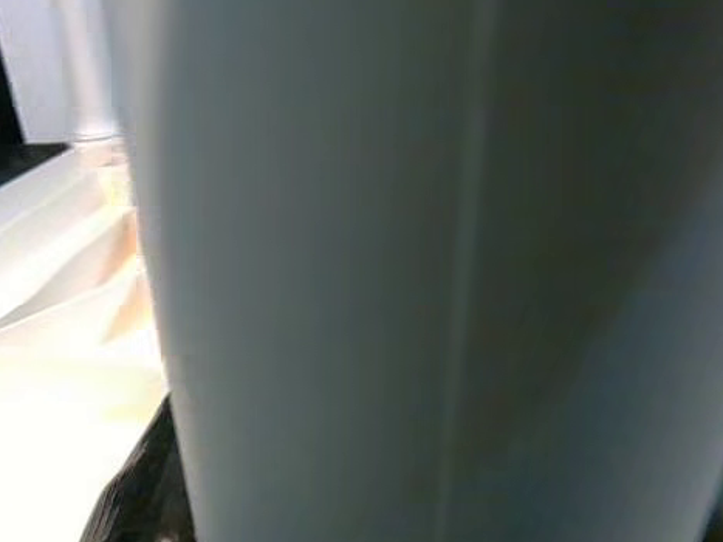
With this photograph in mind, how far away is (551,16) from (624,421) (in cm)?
3.2

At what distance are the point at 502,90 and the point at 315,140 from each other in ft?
0.042

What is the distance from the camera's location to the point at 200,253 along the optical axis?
5.1cm

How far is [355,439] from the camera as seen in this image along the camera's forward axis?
53 millimetres

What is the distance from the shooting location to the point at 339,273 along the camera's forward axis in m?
0.047

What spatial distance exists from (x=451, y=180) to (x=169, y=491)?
42mm

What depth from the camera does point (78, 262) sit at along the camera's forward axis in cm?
37.0

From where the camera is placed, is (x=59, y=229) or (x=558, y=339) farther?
(x=59, y=229)

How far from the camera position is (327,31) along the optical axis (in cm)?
4.2

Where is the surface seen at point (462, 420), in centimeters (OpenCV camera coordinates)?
(0.8, 1.2, 5.1)

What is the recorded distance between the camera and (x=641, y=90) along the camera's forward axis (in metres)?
0.041

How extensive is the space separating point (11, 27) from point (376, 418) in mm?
697

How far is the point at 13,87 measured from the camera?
2.039 feet

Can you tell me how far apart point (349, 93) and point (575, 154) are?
15 mm

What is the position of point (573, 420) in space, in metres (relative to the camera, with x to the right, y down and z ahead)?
(0.017, 0.012, 0.051)

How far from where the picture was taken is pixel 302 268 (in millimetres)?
48

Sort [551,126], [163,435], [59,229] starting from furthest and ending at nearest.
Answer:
[59,229] → [163,435] → [551,126]

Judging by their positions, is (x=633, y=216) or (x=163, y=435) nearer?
(x=633, y=216)

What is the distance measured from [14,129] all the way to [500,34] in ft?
2.358

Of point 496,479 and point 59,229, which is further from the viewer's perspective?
point 59,229

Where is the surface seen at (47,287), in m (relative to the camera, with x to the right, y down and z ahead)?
(-0.177, 0.009, 0.339)

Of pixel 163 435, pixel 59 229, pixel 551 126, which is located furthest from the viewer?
pixel 59 229

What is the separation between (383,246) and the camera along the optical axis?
46 mm
